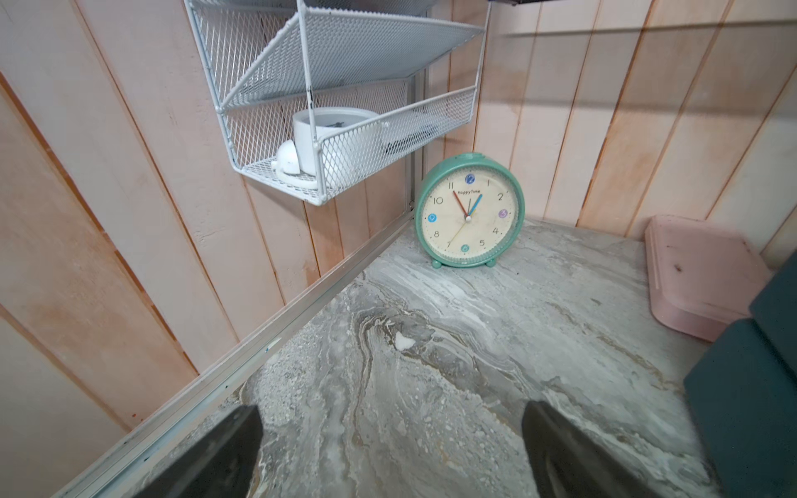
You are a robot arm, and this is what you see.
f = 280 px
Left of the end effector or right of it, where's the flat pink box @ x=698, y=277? right
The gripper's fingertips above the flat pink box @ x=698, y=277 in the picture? no
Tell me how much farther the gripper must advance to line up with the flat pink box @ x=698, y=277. 0.171 m
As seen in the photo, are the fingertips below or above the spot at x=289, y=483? above
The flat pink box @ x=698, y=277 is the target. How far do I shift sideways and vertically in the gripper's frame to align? right: 0.300 m, down: 0.053 m
